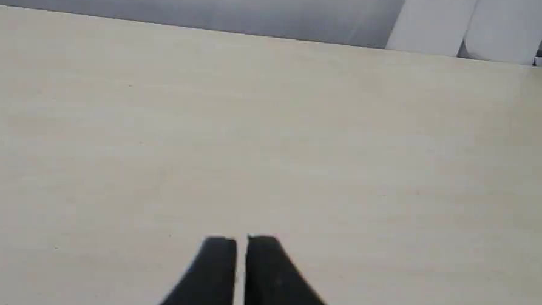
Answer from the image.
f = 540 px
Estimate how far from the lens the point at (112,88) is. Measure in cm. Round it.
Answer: 51 cm
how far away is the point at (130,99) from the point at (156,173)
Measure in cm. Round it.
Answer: 12 cm
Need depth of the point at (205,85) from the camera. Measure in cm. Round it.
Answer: 56 cm
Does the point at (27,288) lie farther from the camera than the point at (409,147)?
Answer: Nope
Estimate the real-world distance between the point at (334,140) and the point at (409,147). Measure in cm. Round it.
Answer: 7 cm
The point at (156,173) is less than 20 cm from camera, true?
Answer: Nope
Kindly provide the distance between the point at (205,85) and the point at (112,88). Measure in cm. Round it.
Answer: 10 cm
